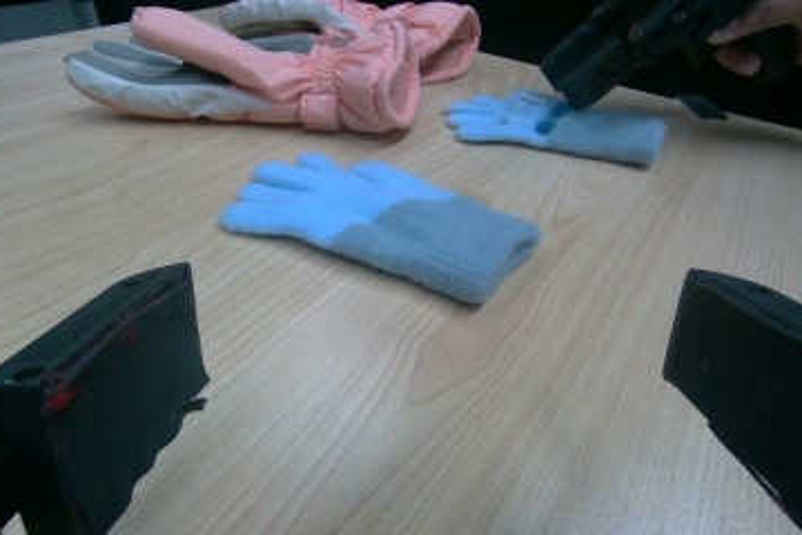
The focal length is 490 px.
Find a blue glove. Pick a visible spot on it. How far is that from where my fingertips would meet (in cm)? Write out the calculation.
Where the fingertips would meet: at (428, 300), depth ≈ 11.4 cm
Blue glove: at (362, 210), depth ≈ 21.8 cm
Forward = object depth − fingertip depth = 21.8 − 11.4 = 10.4 cm
Right of the fingertips ≈ -2.1 cm
Down from the fingertips ≈ -3.3 cm
Straight-line distance = √(forward² + right² + down²) = √(10.4² + (-2.1)² + (-3.3)²) = 11.1 cm
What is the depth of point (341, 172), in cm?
24.8
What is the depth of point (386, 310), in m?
0.183
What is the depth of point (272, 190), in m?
0.230
